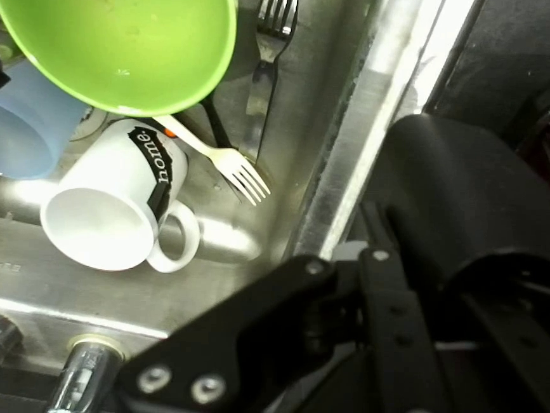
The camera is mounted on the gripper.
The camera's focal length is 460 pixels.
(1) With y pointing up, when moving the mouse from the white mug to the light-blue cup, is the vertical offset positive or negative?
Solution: positive
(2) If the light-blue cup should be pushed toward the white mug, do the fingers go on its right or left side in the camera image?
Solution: left
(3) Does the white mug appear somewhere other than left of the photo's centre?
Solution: no
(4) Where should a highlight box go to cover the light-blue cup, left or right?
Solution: left
